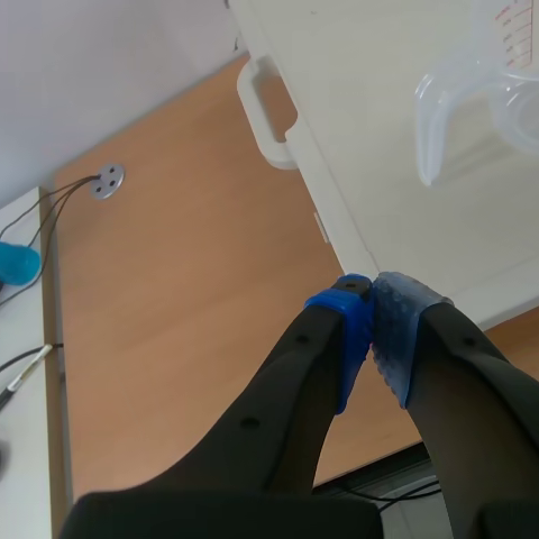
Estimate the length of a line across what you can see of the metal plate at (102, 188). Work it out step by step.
Actual size ≈ 7.3 cm
Opposite edges: (92, 195), (122, 166)
Size in pixels = √((122 - 92)² + (195 - 166)²) = 42 px
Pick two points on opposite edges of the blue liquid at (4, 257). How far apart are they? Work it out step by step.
Actual size ≈ 6.0 cm
Opposite edges: (0, 280), (8, 244)
Size in pixels = √((8 - 0)² + (280 - 244)²) = 37 px
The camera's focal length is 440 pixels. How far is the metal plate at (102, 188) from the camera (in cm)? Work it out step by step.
Depth = focal length × actual size / size in pixels = 440 × 7.3 / 42 = 76.5 cm
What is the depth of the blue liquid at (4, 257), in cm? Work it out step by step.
Depth = focal length × actual size / size in pixels = 440 × 6.0 / 37 = 71.4 cm
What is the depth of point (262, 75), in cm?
43.0
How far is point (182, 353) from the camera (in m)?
0.591
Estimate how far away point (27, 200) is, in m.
0.816
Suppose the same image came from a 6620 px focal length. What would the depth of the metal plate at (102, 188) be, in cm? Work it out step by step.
Depth = focal length × actual size / size in pixels = 6620 × 7.3 / 42 = 1150.6 cm
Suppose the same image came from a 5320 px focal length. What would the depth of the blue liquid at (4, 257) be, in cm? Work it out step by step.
Depth = focal length × actual size / size in pixels = 5320 × 6.0 / 37 = 862.7 cm
